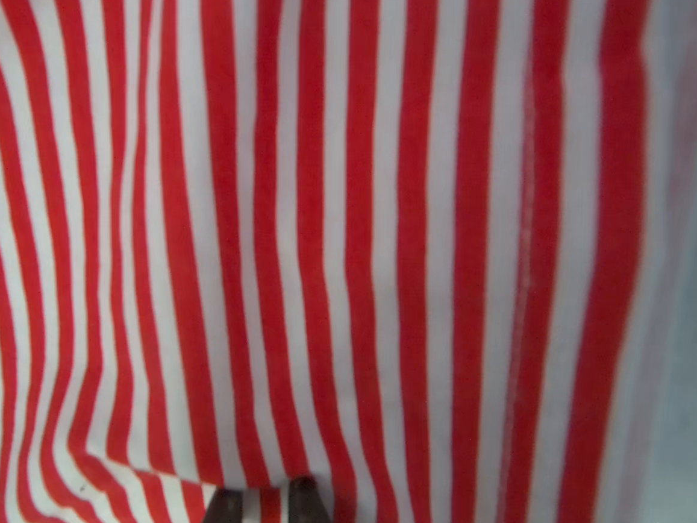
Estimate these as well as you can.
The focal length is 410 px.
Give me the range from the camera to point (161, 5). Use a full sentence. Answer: By my estimate, point (161, 5) is 7.1 centimetres from the camera.
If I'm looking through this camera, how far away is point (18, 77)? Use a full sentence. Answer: Point (18, 77) has a depth from the camera of 7.2 centimetres.
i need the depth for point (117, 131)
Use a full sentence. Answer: Point (117, 131) lies at roughly 7.8 centimetres from the camera.
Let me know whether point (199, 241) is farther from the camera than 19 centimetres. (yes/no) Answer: No
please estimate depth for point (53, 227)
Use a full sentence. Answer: The distance from the camera to point (53, 227) is 8.1 centimetres.
